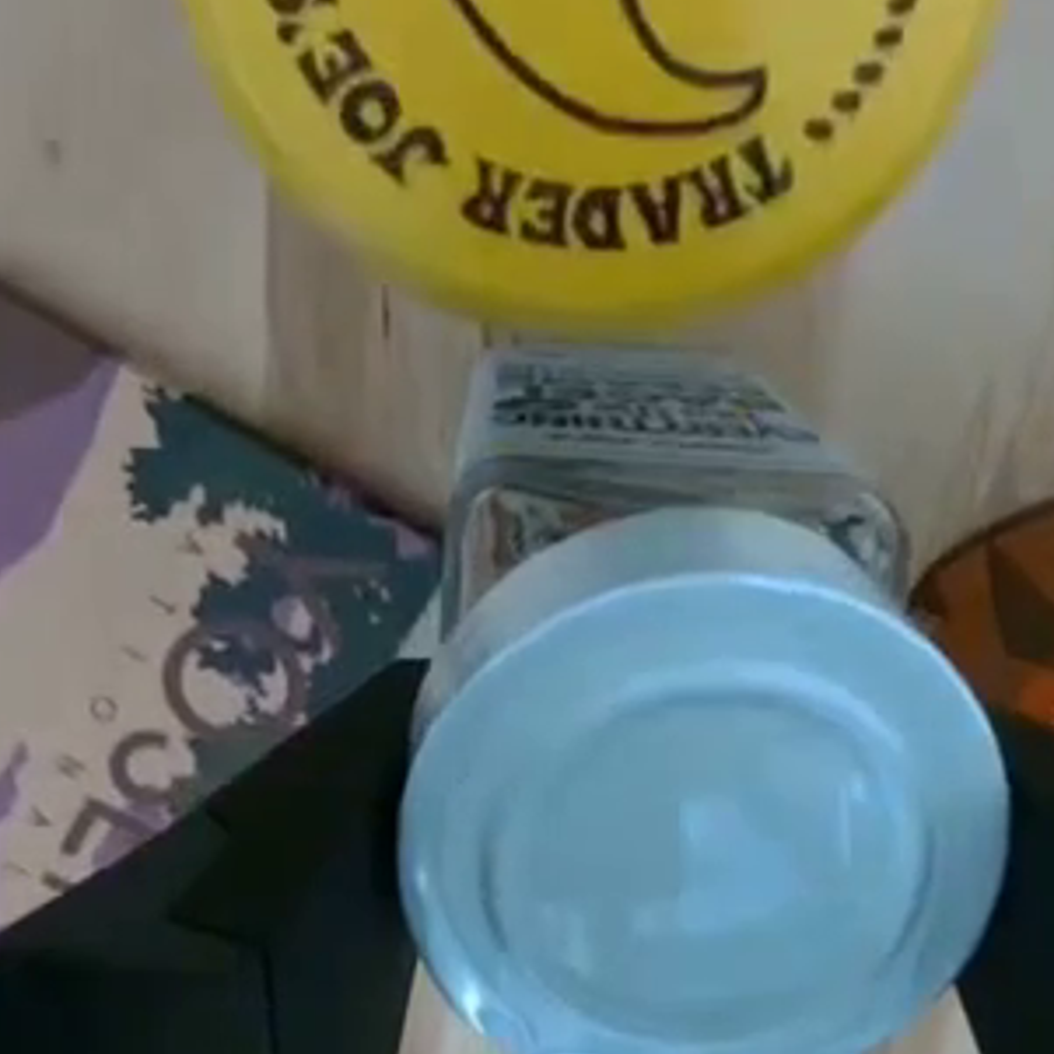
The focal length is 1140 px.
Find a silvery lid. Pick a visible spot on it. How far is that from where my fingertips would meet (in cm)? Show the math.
Where the fingertips would meet: pixel (680, 717), depth ≈ 10.9 cm
Silvery lid: pixel (702, 849), depth ≈ 7.9 cm
Forward = object depth - fingertip depth = 7.9 - 10.9 = -3.0 cm
Right of the fingertips ≈ -0.1 cm
Down from the fingertips ≈ 0.4 cm
Straight-line distance = √(forward² + right² + down²) = √((-3.0)² + (-0.1)² + 0.4²) = 3.0 cm
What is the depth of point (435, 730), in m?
0.077
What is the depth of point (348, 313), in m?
0.173
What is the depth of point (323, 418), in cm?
17.8
